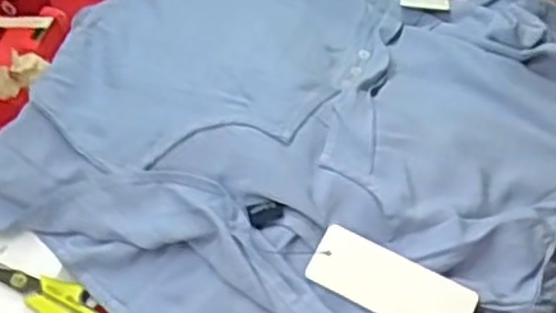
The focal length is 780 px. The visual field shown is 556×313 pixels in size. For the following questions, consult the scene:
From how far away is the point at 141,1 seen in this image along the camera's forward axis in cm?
68.8

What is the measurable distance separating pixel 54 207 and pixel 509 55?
40.2 centimetres

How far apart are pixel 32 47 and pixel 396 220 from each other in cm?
32.3

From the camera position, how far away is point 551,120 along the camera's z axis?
664mm

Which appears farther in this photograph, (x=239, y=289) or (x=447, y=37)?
(x=447, y=37)

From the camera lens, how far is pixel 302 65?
2.135ft

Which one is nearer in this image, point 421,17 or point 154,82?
point 154,82

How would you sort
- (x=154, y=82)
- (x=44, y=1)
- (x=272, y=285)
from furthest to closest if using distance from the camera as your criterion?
1. (x=44, y=1)
2. (x=154, y=82)
3. (x=272, y=285)

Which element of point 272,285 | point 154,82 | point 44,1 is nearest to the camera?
point 272,285

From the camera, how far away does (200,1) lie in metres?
0.68

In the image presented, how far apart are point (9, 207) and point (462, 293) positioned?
0.36 m

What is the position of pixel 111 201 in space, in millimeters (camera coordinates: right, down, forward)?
(-126, 34, 606)

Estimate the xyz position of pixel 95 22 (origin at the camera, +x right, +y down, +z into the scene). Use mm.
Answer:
(-151, -111, 660)

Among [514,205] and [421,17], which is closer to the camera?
[514,205]

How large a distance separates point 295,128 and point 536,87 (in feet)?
0.74

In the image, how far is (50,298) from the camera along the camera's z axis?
59.6 cm

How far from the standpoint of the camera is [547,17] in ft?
2.31

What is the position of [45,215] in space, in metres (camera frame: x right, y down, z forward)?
(-0.182, 0.046, 0.624)

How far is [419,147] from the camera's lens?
61.3cm

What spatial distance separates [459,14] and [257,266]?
12.50 inches

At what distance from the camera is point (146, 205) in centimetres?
59.8

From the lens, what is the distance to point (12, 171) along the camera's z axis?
24.86 inches

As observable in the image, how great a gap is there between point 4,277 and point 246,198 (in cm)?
19.7
